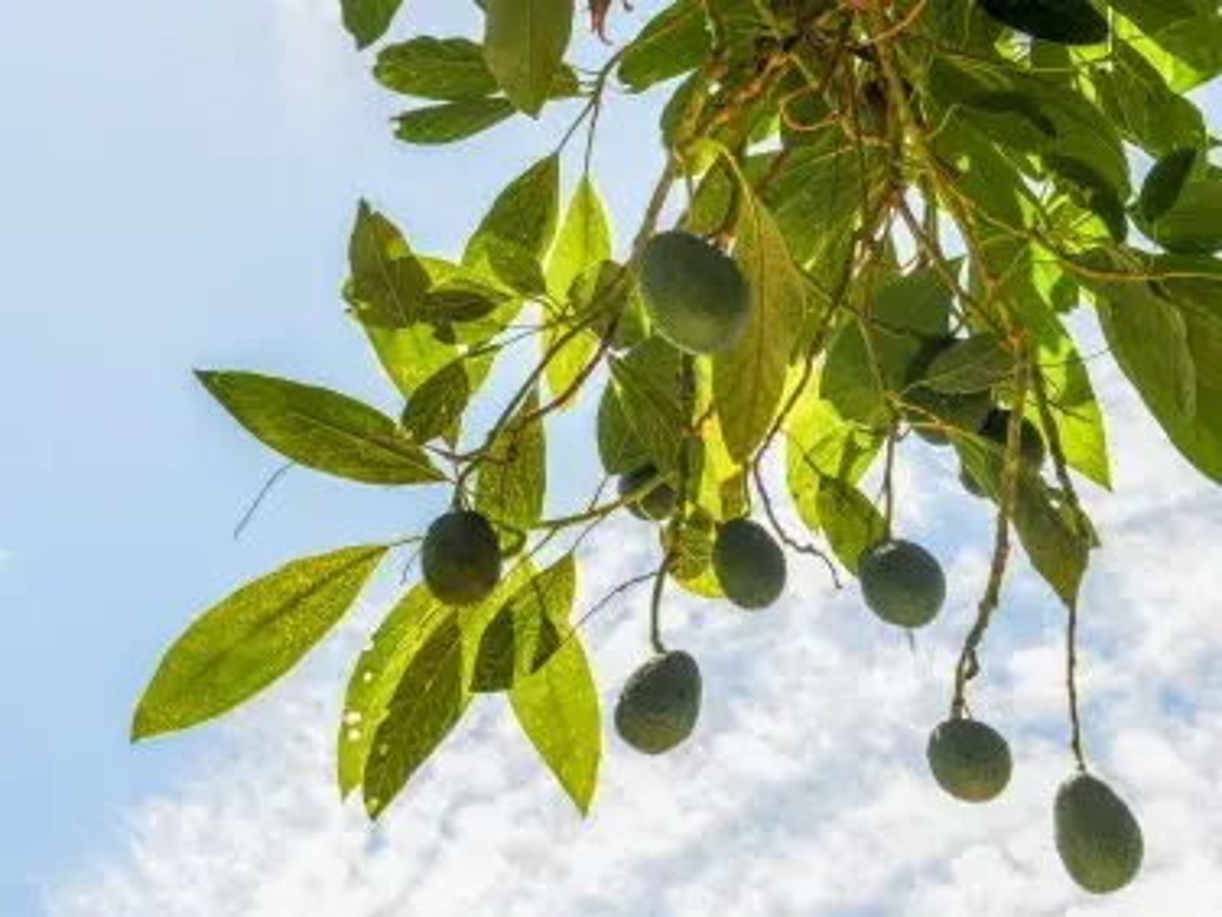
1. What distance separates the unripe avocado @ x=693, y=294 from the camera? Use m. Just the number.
1.995
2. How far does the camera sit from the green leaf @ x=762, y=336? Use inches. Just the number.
83.7
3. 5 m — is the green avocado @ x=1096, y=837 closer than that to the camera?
Yes.
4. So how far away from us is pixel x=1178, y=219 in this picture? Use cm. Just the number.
235.1
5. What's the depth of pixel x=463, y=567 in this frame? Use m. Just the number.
2.138
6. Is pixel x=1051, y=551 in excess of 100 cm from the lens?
Yes.
